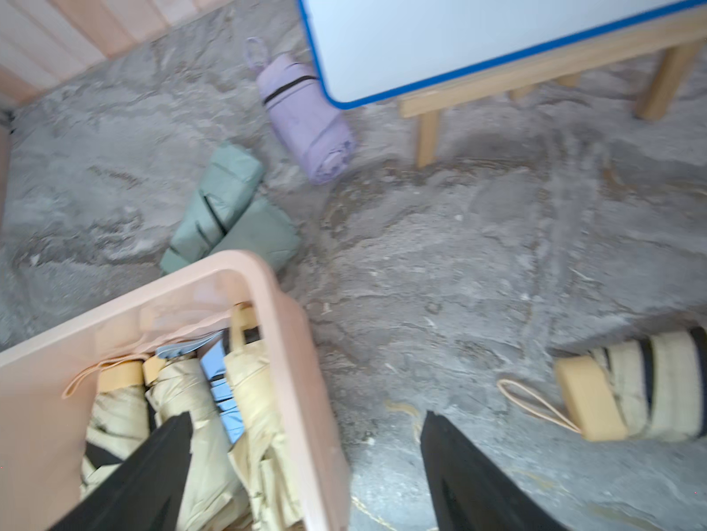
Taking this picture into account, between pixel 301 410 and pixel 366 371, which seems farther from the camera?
pixel 366 371

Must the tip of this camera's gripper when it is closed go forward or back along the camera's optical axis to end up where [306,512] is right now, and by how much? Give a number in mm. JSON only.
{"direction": "forward", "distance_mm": 61}

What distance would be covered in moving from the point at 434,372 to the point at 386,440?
74 millimetres

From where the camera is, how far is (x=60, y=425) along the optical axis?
0.25 meters

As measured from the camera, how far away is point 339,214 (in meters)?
0.34

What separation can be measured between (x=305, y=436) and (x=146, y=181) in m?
0.43

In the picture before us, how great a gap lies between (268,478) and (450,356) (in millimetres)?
181

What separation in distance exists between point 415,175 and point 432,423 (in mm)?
272

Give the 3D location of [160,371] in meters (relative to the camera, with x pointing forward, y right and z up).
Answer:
(0.277, -0.198, -0.101)

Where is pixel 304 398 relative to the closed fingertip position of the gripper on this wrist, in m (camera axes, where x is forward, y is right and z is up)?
(0.081, -0.016, -0.025)

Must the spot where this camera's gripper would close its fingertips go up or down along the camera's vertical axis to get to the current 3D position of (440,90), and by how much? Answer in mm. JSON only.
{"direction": "up", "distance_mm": 180}

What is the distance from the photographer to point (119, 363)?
285mm

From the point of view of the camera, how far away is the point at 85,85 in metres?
0.48

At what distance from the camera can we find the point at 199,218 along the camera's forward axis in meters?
0.33

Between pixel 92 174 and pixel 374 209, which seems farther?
pixel 92 174

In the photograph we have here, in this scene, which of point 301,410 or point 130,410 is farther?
point 130,410

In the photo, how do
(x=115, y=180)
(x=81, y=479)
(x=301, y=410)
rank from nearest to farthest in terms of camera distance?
(x=301, y=410)
(x=81, y=479)
(x=115, y=180)

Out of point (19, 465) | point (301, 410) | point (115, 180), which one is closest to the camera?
point (301, 410)

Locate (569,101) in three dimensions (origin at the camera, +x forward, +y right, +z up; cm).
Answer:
(31.3, 20.0, 14.5)

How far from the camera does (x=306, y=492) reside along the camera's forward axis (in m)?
0.16

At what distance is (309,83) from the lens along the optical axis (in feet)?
1.07

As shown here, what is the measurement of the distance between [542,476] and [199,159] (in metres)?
0.49

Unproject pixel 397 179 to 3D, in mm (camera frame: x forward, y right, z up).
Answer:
(330, 44, 87)

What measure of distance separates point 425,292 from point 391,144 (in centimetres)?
15.7

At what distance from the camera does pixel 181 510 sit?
0.778 ft

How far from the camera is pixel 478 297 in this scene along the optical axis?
29.5 centimetres

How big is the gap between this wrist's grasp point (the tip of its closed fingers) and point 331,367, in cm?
21.7
